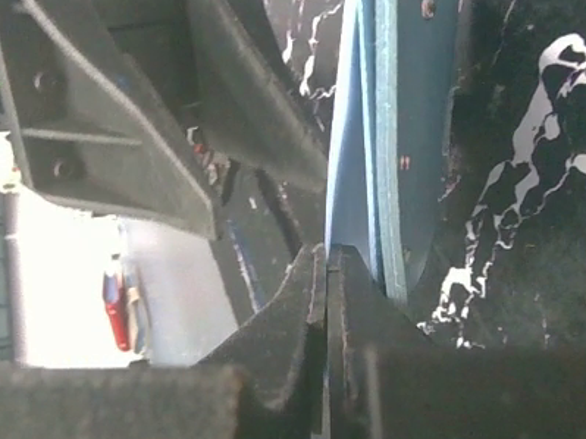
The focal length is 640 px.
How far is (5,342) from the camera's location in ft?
8.175

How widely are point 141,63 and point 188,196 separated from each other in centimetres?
7.4

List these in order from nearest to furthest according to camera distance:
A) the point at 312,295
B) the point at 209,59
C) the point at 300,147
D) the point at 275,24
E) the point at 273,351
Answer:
the point at 273,351, the point at 312,295, the point at 300,147, the point at 209,59, the point at 275,24

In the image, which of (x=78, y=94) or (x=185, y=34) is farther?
(x=185, y=34)

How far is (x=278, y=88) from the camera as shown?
204mm

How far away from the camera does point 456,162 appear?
0.843ft

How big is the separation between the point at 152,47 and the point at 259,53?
4.6 centimetres

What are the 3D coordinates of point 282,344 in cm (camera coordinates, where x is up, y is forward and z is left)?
(-1.7, 8.8, 0.1)

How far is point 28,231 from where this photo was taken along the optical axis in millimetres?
2839

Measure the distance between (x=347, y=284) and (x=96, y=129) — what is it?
118 mm

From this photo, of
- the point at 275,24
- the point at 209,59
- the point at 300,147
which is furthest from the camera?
the point at 275,24

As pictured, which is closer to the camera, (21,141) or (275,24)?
(21,141)

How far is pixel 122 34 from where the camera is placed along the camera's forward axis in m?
0.222

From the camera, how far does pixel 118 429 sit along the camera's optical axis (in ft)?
0.109

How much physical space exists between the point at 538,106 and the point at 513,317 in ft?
0.259

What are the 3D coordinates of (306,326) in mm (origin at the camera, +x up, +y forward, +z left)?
(-16, 95, -2)

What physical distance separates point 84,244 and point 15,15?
3.156 ft

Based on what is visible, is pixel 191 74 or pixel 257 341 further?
pixel 191 74

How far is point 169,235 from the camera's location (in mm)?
746

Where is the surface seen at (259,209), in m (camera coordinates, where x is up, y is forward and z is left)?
(0.008, 0.482, 0.025)

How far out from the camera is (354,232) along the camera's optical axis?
5.35 inches

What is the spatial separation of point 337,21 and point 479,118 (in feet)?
0.418

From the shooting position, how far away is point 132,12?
0.222 meters
